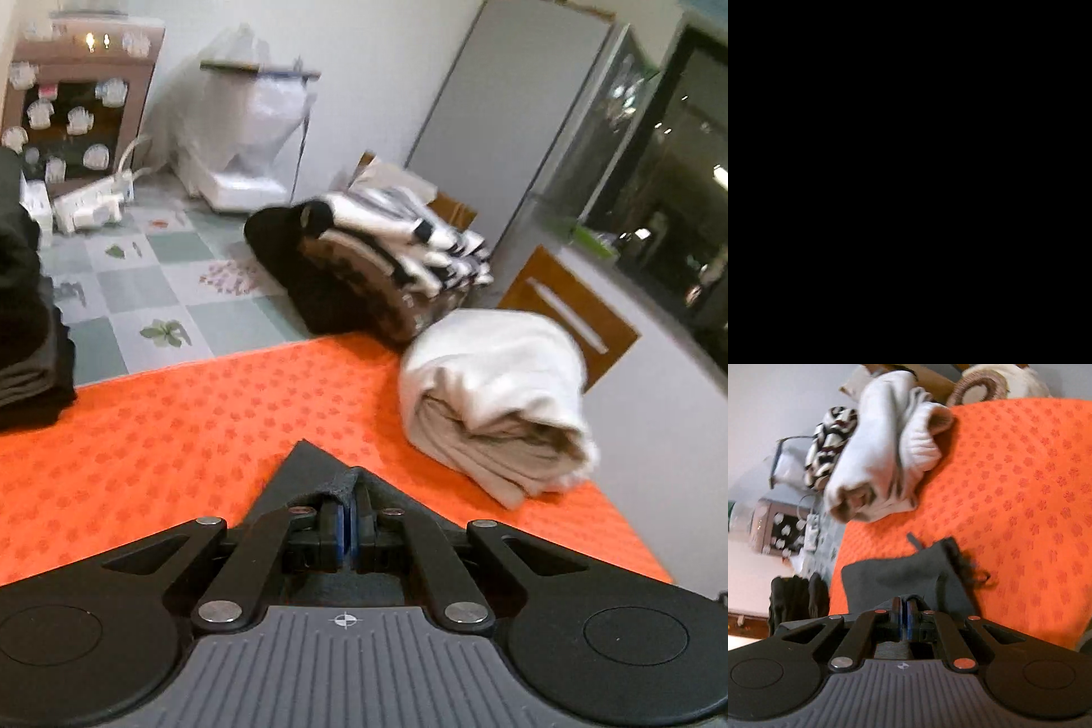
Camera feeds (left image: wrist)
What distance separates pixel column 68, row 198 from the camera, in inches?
The depth is 19 in.
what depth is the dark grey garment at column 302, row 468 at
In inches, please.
The dark grey garment at column 302, row 468 sits about 13 in away.
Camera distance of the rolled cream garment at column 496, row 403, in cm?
37 cm.
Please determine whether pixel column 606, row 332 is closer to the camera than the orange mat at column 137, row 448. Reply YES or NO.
NO.
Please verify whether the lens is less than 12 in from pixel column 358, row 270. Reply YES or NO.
NO.
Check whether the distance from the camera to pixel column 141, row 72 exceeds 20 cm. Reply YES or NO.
YES.
